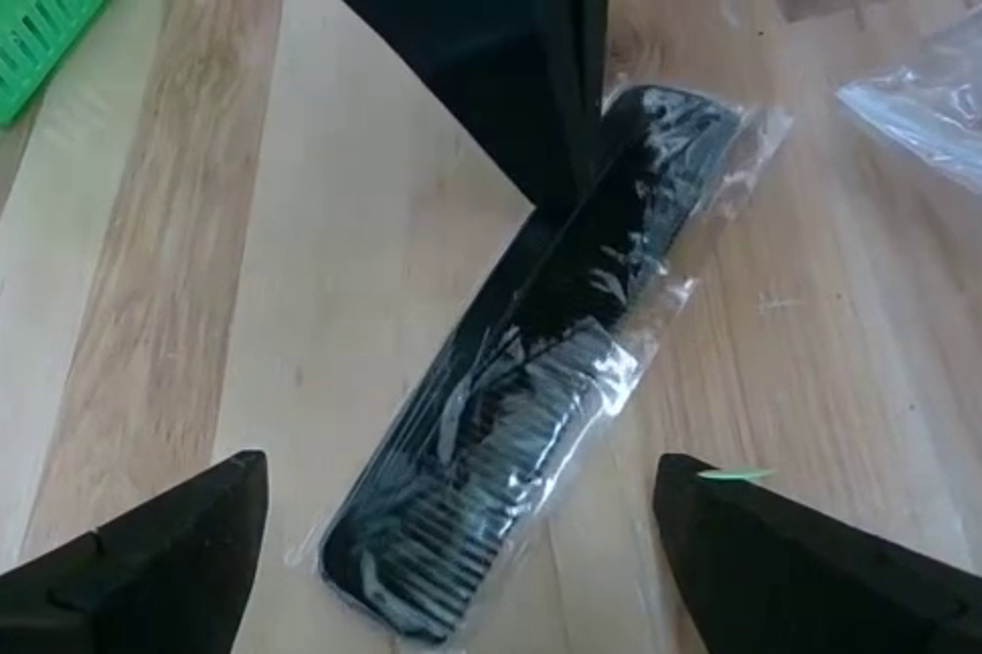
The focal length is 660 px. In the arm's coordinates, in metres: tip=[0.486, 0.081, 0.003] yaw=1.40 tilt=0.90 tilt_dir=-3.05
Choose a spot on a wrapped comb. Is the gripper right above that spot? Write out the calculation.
Wrapped comb: at (533, 414)
Where the gripper would land: (480, 501)
Offset right in the image: about 0.011 m
Offset up in the image: about 0.016 m
Image right, in the arm's axes = (cos(yaw), sin(yaw)) = (cos(1.40), sin(1.40)) = (0.170, 0.985)
Image up, in the arm's axes = (-sin(yaw), cos(yaw)) = (-0.985, 0.170)
Move = offset right * image right + offset up * image up = 0.011 * (0.170, 0.985) + 0.016 * (-0.985, 0.170) = (-0.014, 0.014) m
Goal = tip + move = (0.486, 0.081) + (-0.014, 0.014) = (0.472, 0.095) m
Distance to move = sqrt((-0.014)^2 + 0.014^2) = 0.01980 m
Lined up (within 0.02 m)? 0.01980 < 0.02, so yes
